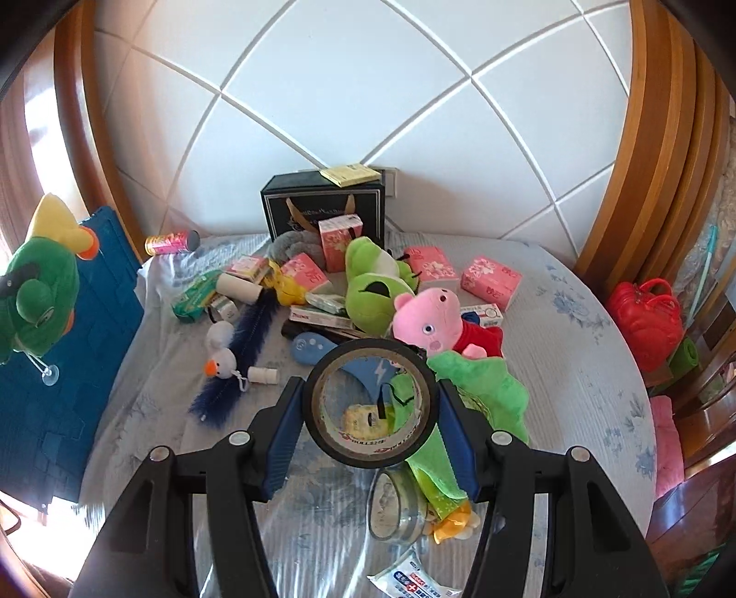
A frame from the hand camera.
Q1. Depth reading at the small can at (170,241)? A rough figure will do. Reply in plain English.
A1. The depth is 699 mm.

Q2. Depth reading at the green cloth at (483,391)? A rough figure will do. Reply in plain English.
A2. The depth is 375 mm.

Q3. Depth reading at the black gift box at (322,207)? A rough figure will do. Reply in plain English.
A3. The depth is 594 mm.

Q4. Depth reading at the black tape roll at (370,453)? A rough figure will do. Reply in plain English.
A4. The depth is 109 mm.

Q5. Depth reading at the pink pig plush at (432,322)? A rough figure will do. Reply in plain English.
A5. The depth is 354 mm.

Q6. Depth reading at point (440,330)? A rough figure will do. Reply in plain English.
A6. The depth is 358 mm.

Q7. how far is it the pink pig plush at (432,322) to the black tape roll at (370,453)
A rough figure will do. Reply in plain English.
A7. Roughly 262 mm.

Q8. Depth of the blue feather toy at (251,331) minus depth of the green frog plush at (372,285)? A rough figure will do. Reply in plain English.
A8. by 74 mm

